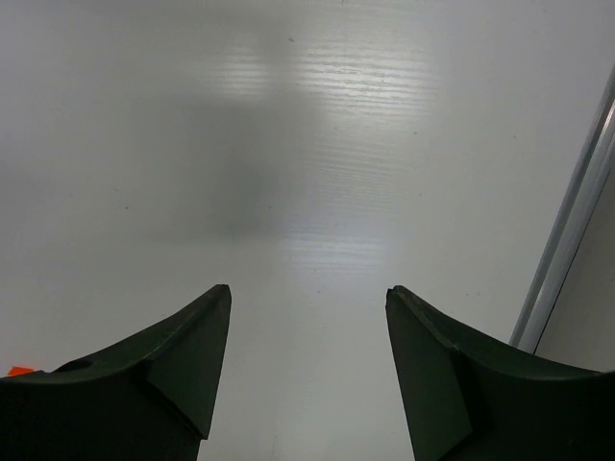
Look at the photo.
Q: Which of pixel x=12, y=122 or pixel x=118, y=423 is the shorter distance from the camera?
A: pixel x=118, y=423
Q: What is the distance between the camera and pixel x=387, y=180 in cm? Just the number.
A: 27.8
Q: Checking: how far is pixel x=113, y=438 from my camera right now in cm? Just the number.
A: 6.2
